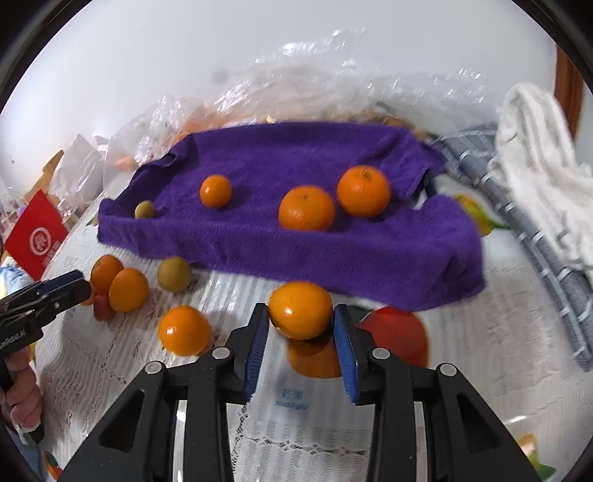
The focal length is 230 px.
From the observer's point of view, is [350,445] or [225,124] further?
[225,124]

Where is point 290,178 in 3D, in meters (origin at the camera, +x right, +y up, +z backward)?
(-0.011, 0.077, -0.230)

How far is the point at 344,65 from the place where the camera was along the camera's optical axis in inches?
9.45

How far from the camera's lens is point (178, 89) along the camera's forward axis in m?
0.337

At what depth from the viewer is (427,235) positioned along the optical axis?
0.130 m

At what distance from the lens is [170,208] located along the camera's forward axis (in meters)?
0.223

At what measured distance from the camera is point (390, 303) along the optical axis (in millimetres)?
131

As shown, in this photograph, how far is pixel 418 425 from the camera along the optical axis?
87mm

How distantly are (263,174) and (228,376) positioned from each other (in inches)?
8.49

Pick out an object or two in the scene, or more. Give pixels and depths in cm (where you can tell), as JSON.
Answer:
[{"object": "tablecloth", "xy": [482, 371]}, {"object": "small orange", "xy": [300, 310], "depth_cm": 10.6}, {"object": "purple towel", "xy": [371, 252], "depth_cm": 12.2}]

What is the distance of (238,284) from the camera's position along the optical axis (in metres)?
0.156

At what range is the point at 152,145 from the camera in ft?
0.984

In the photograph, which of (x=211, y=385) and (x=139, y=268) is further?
(x=139, y=268)

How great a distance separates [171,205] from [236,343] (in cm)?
20.6

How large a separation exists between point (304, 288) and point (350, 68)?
313 mm

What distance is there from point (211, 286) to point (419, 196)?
18.7 centimetres

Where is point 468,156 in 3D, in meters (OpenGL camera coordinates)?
(0.193, 0.110, -0.195)

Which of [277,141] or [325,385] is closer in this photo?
[325,385]
